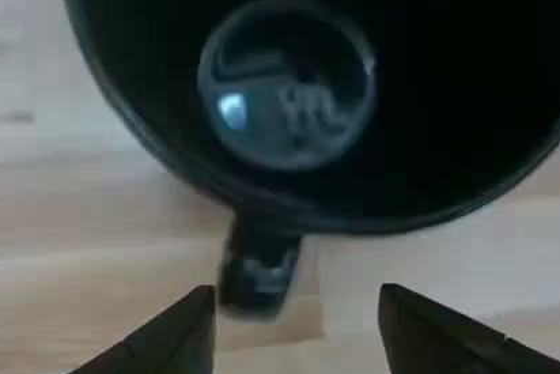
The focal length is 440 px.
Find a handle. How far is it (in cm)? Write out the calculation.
Position in the image: (261, 249)
Edges: (225, 259), (290, 281)
Span in the image = sqrt((290 - 225)^2 + (281 - 259)^2) = 69 px
True span ≈ 1.7 cm
Depth = focal length * true span / span in the image = 440 * 1.7 / 69 = 10.8 cm
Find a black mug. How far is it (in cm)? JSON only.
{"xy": [412, 79], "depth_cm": 14.8}
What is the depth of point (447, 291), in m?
0.179
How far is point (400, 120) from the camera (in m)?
0.148
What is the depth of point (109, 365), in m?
0.066
